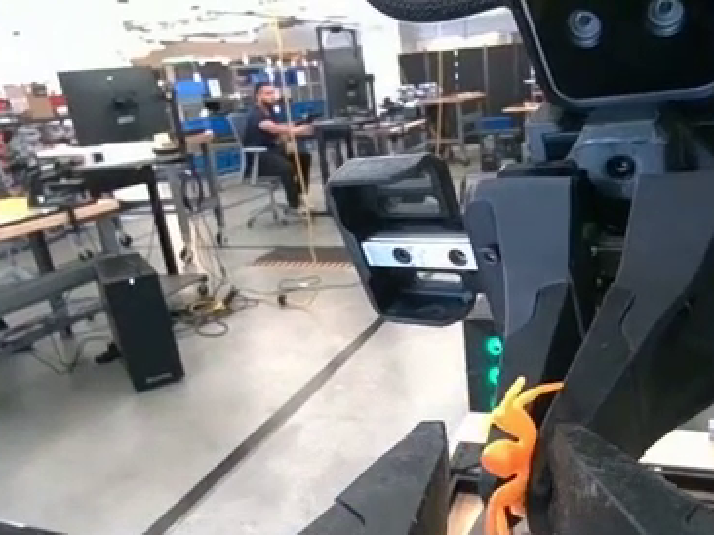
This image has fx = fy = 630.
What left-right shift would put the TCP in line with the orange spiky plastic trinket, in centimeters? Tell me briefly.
0.1 cm right or so.
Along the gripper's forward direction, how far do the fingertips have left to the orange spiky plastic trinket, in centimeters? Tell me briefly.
About 0.8 cm.
